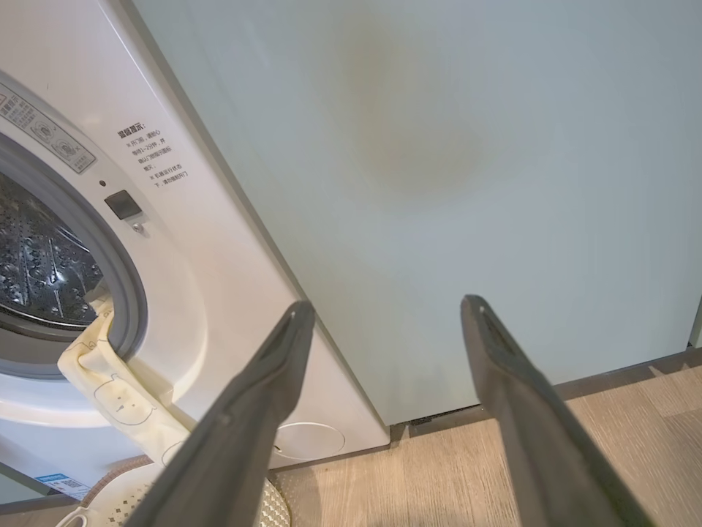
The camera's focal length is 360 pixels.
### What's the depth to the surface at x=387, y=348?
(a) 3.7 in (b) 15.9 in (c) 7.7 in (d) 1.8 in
(b)

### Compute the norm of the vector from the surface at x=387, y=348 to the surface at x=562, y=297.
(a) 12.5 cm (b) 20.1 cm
(b)

